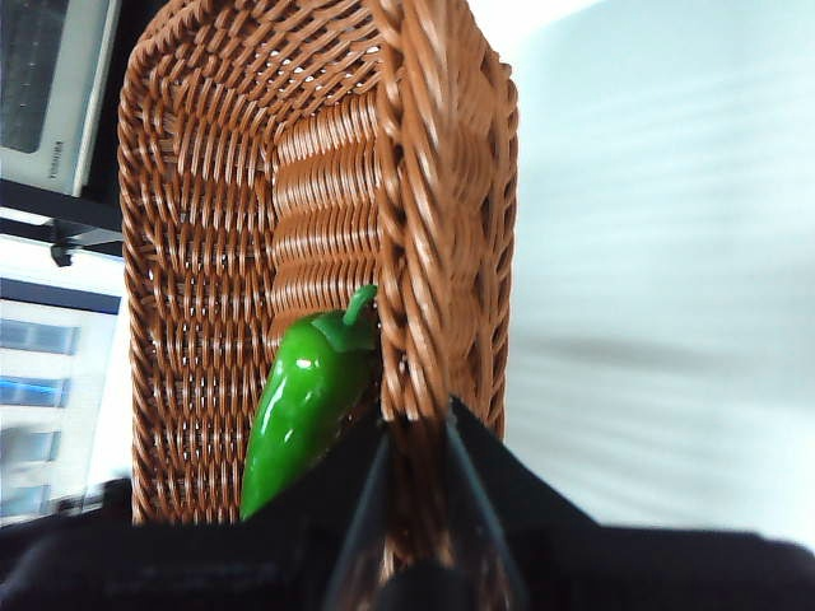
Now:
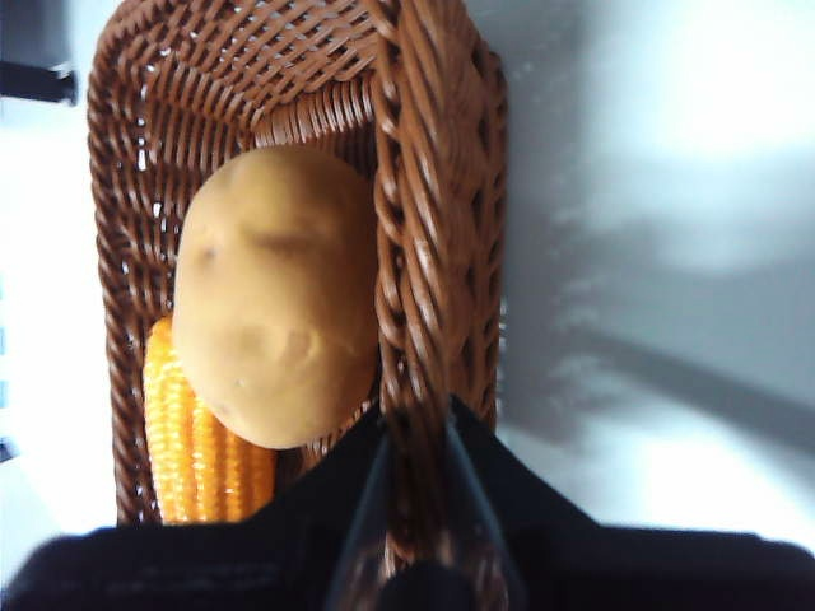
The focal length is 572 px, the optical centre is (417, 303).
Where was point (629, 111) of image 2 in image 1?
[588, 301]
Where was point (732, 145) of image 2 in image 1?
[633, 323]
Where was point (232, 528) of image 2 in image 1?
on the gripper
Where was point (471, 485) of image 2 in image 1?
on the gripper
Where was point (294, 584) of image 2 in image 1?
on the gripper
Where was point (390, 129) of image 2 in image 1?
moved
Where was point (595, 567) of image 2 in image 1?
on the gripper
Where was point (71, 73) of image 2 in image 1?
hidden
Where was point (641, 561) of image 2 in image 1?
on the gripper
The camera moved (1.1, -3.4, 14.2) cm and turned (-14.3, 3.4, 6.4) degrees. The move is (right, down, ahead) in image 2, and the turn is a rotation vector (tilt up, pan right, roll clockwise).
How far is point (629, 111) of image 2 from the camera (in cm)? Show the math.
In image 1: (588, 301)
Lens distortion: small
Without the rotation = (588, 301) rotated by (14.3, -3.4, -6.4) degrees = (548, 139)
Parallax in x = 548 - 629 = -81 px
Pixels from centre = 548 - 417 = 131 px
Depth = (focal length * move right - pixels from centre * move ahead) / parallax = (572 * 1.1 - 131 * 14.2) / (-81) = (629.2 - 1860.2) / (-81) = -1231 / (-81) = 15.2 cm
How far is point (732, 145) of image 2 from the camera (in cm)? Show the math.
In image 1: (633, 323)
Lens distortion: small
Without the rotation = (633, 323) rotated by (14.3, -3.4, -6.4) degrees = (593, 157)
Parallax in x = 593 - 732 = -139 px
Pixels from centre = 593 - 417 = 176 px
Depth = (focal length * move right - pixels from centre * move ahead) / parallax = (572 * 1.1 - 176 * 14.2) / (-139) = (629.2 - 2499.2) / (-139) = -1870 / (-139) = 13.5 cm
